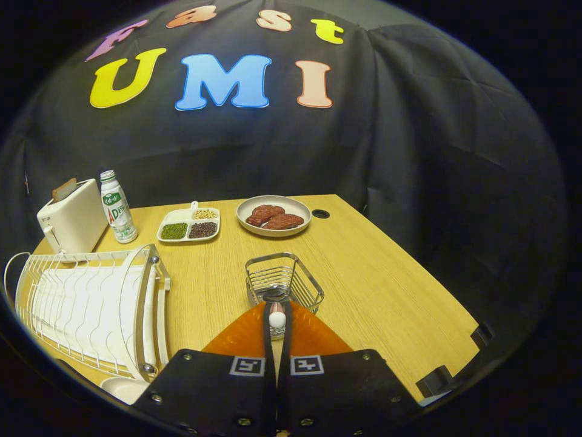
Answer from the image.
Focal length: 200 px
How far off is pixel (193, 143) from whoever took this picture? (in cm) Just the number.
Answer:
58.3
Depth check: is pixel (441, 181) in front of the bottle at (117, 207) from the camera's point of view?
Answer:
Nope
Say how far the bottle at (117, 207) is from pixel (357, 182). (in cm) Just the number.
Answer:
92.5
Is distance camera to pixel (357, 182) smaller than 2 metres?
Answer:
Yep
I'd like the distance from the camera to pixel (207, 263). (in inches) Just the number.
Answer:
13.7
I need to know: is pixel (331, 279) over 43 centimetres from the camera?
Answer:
Nope
